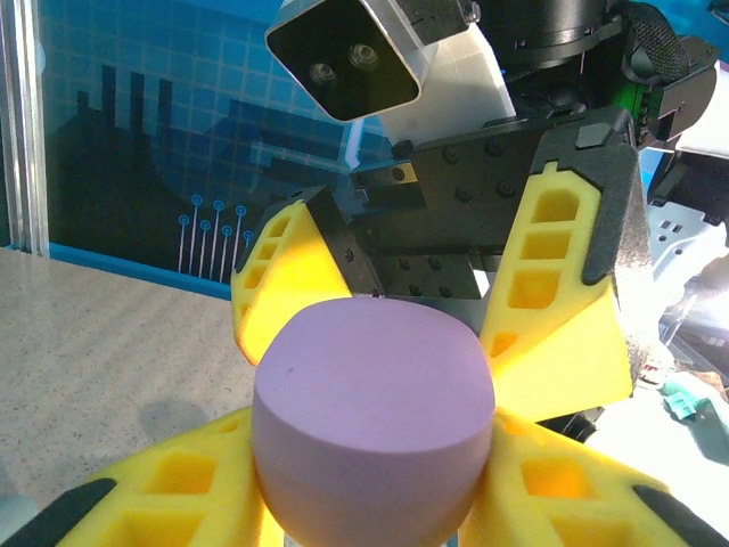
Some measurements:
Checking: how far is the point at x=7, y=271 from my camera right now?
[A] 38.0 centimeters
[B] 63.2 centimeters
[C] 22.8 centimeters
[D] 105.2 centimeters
B

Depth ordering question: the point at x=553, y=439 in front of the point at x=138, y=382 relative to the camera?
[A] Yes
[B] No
A

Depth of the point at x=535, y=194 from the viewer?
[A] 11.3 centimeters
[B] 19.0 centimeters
A

